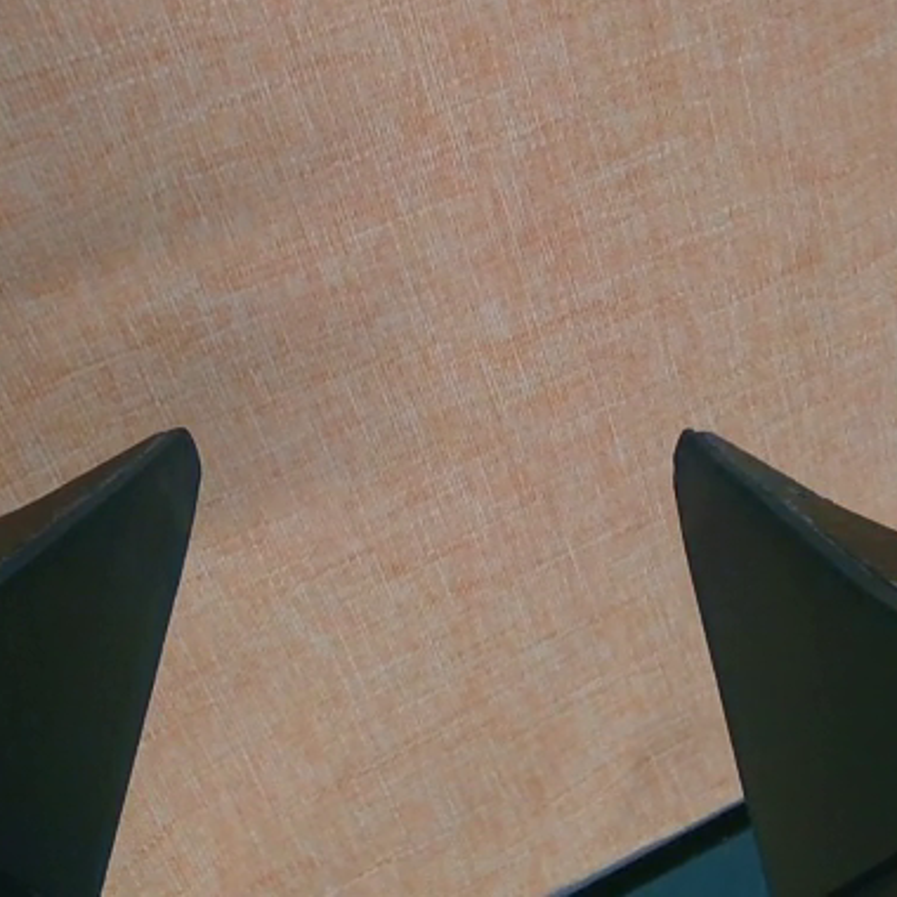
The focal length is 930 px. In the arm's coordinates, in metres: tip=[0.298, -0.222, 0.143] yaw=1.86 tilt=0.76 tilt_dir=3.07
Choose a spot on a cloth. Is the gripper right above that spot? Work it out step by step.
Cloth: pixel (449, 135)
Going straight down, the gripper lands at: (302, 329)
Error right in the picture ≈ 0.043 m
Error up in the picture ≈ 0.054 m
Picture right, in the arm's axes = (cos(yaw), sin(yaw)) = (cos(1.86), sin(1.86)) = (-0.285, 0.958)
Picture up, in the arm's axes = (-sin(yaw), cos(yaw)) = (-0.958, -0.285)
Move = error right · picture right + error up · picture up = 0.043 · (-0.285, 0.958) + 0.054 · (-0.958, -0.285) = (-0.064, 0.026) m
Goal = tip + move = (0.298, -0.222) + (-0.064, 0.026) = (0.234, -0.196) m
Distance to move = √((-0.064)² + 0.026²) = 0.069 m
Lined up (within 0.02 m)? 0.069 ≥ 0.02, so no
